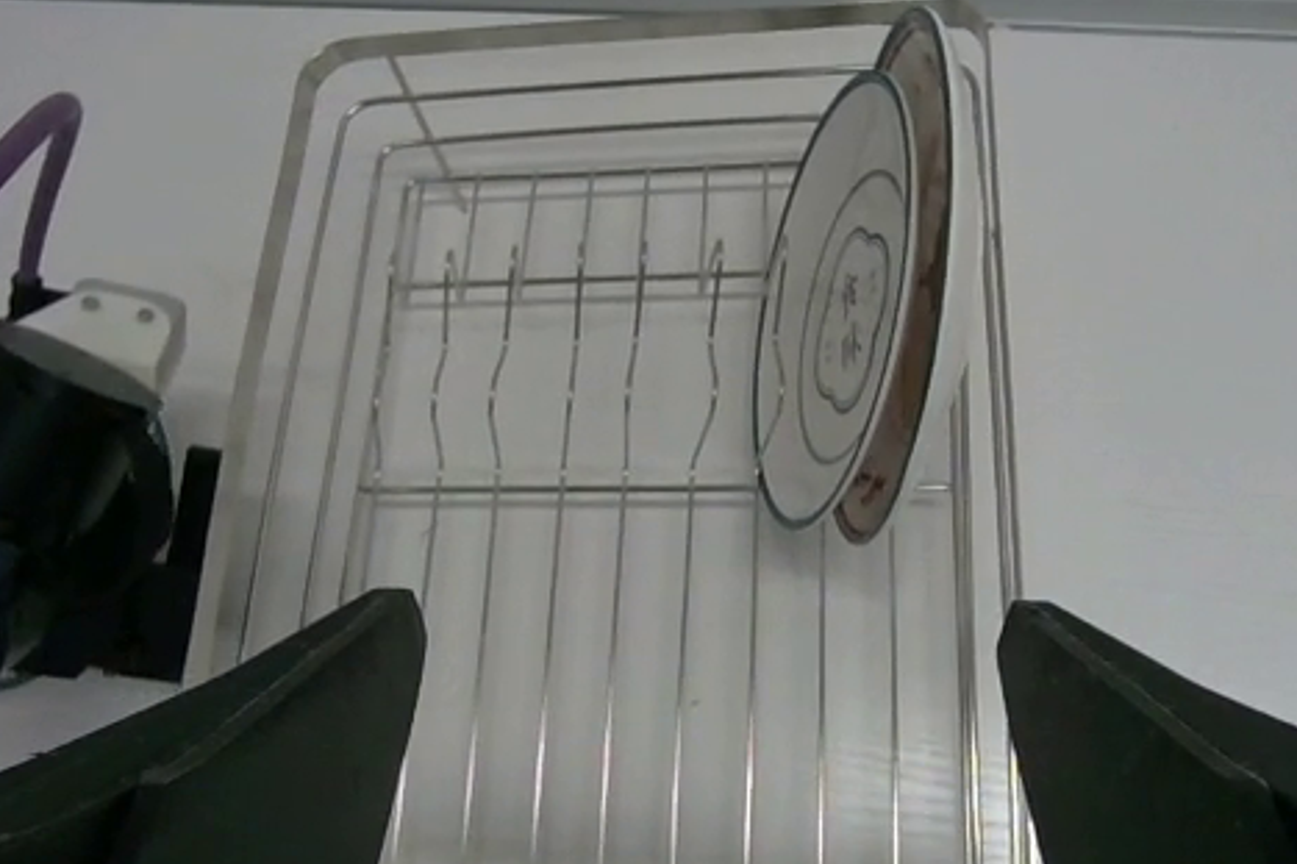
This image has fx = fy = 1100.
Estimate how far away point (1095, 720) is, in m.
0.116
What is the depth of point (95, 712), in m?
0.524
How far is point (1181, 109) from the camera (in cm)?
54.8
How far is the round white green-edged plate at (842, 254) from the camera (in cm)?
42.7
